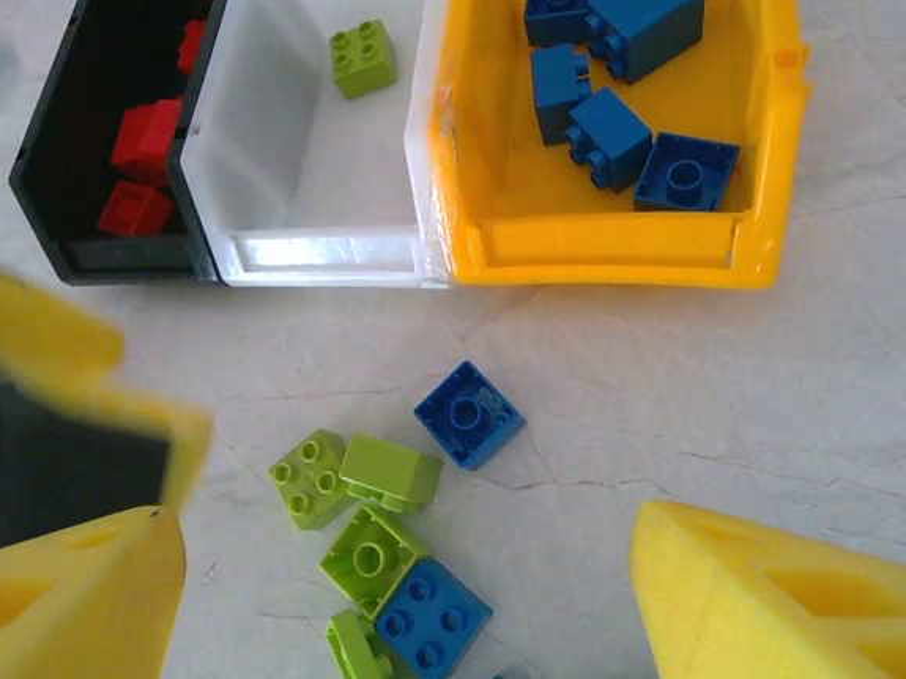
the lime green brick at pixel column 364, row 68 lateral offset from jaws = 2 centimeters left
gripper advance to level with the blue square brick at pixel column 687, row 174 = 18 centimeters
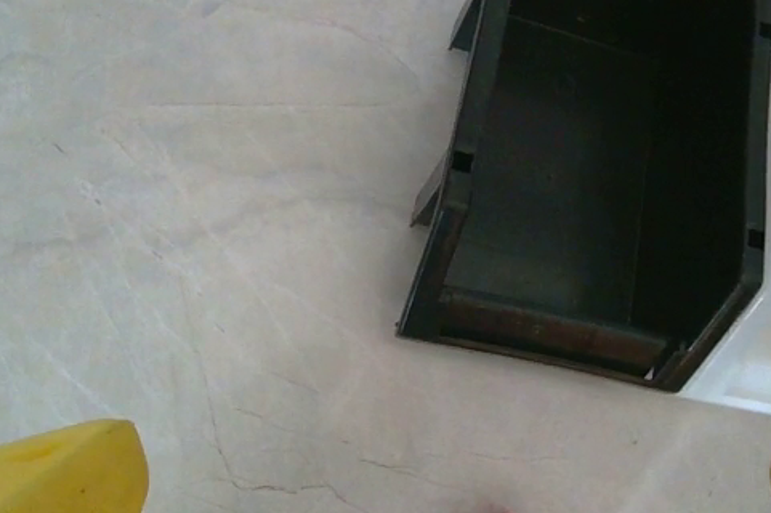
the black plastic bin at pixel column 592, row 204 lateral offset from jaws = 7 centimeters right
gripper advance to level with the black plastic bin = 20 centimeters
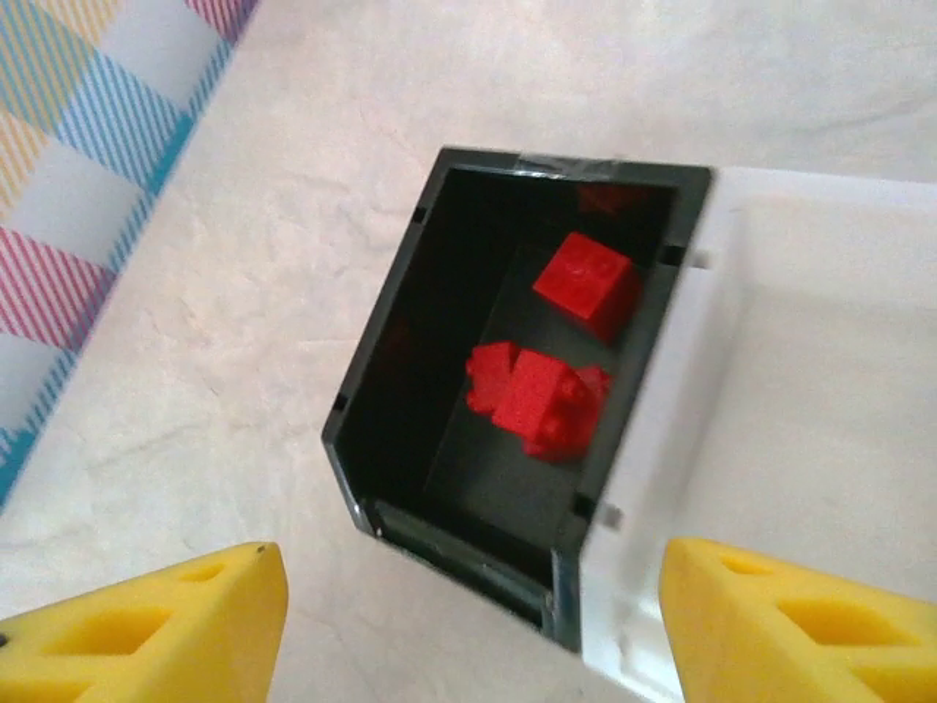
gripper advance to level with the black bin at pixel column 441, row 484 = 17 centimeters
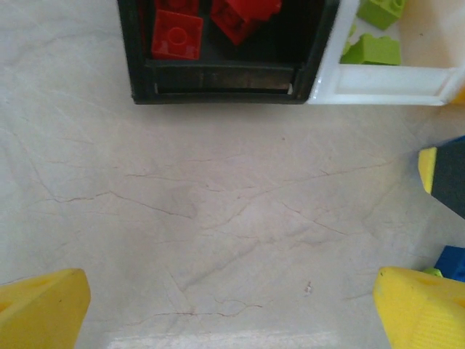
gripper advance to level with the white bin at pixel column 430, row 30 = 18 centimeters
